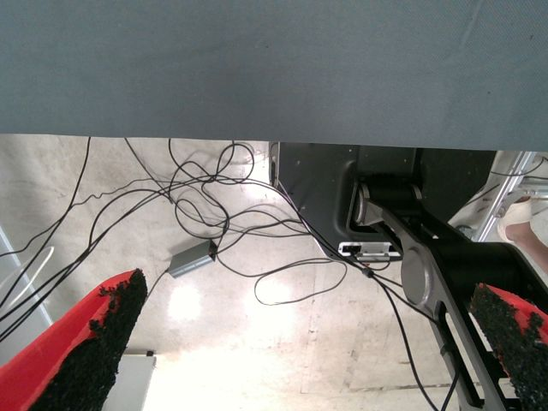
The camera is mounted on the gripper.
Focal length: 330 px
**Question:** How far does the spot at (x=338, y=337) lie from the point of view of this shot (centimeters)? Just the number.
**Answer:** 194.1

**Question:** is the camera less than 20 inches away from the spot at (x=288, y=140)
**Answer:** Yep.

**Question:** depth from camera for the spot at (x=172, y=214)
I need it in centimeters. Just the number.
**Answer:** 134.8

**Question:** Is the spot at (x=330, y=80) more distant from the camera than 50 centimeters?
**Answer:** Nope.

